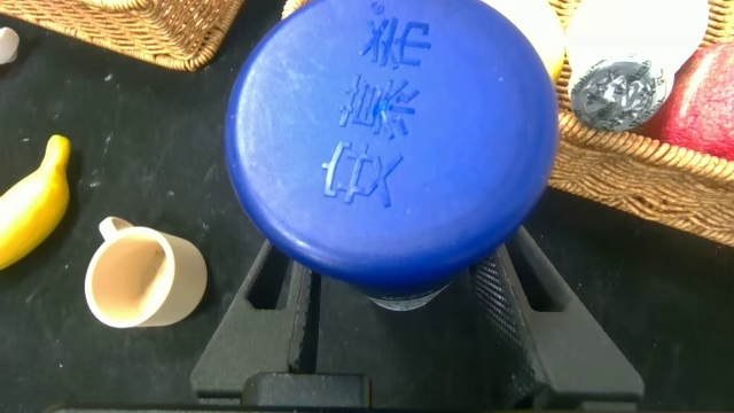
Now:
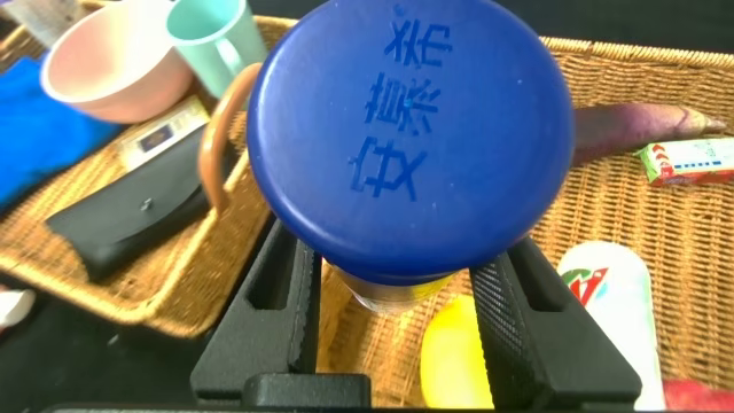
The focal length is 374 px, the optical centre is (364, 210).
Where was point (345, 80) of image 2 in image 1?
moved
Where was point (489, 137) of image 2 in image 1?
moved
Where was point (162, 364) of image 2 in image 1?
[159, 94]
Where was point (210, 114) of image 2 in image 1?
out of view
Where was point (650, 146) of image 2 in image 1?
out of view
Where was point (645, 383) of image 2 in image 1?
[693, 0]
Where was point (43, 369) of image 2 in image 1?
[39, 105]
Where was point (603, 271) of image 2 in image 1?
out of view
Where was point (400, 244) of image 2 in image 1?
moved
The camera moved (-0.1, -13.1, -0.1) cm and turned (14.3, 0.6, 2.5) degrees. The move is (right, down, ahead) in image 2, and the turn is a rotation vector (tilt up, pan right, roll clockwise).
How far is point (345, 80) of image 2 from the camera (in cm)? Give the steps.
Match in image 1: it moved, so can't triangulate
Depth: about 6.5 cm
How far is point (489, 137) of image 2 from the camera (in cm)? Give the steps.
Match in image 1: it moved, so can't triangulate
Depth: about 6.1 cm
